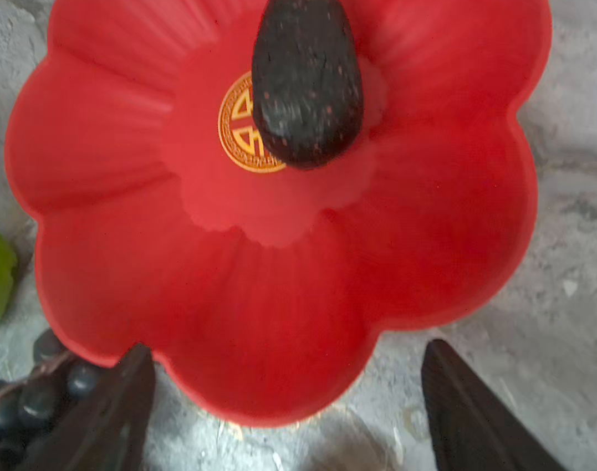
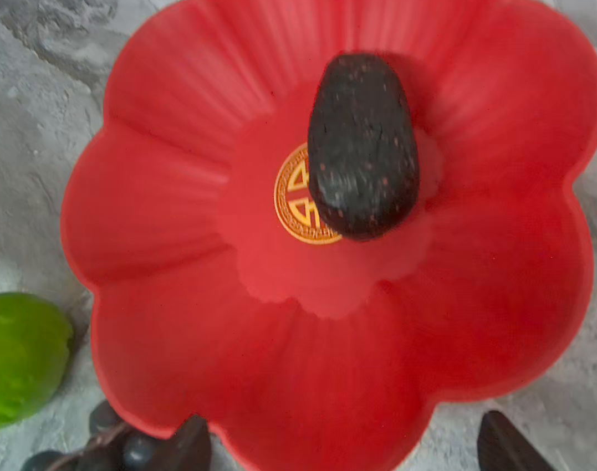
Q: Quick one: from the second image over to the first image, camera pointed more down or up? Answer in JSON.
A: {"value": "down"}
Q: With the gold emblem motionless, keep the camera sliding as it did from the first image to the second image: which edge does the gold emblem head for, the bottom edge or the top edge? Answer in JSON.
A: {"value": "the bottom edge"}
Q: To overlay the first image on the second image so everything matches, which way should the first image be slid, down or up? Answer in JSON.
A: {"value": "down"}
